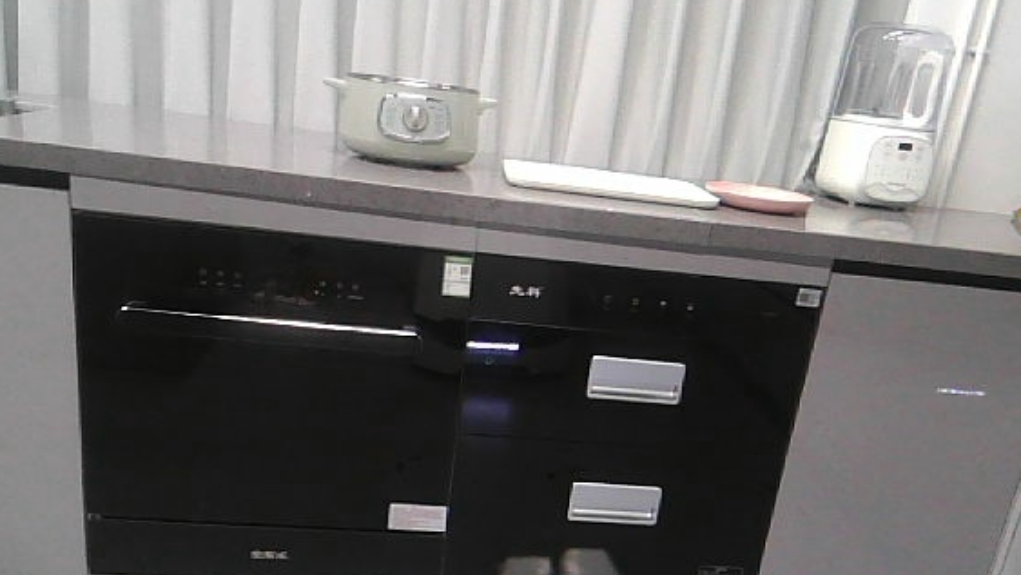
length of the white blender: 0.4 m
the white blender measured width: 0.2 m
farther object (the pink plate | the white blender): the white blender
